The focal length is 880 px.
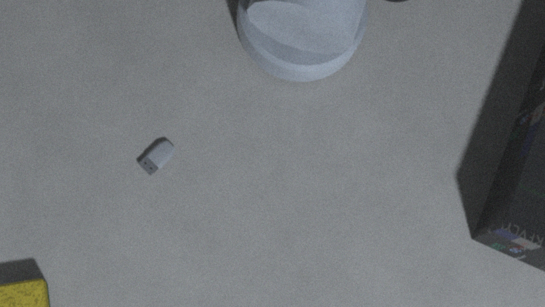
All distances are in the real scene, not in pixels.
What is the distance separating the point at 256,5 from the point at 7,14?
8.97 inches

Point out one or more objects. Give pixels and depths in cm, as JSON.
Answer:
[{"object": "plug", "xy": [157, 157], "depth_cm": 71.1}]

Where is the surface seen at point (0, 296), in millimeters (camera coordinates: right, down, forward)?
(-203, 107, 656)

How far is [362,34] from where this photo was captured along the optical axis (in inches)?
28.65

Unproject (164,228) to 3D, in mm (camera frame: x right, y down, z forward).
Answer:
(-87, 60, 706)

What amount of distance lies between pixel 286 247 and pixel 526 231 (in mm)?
187

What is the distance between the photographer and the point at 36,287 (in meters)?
0.66

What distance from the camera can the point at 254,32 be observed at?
2.343 ft

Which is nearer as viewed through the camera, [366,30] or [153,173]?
[153,173]

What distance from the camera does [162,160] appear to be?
711 mm

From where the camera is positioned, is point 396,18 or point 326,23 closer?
point 326,23

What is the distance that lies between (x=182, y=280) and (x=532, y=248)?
274 mm

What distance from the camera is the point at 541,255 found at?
0.69 meters

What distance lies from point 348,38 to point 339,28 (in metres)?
0.01

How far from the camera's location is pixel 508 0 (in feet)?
2.57

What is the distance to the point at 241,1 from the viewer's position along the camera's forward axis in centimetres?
72.1

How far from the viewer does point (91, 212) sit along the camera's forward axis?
2.304 feet

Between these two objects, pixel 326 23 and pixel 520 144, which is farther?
pixel 520 144
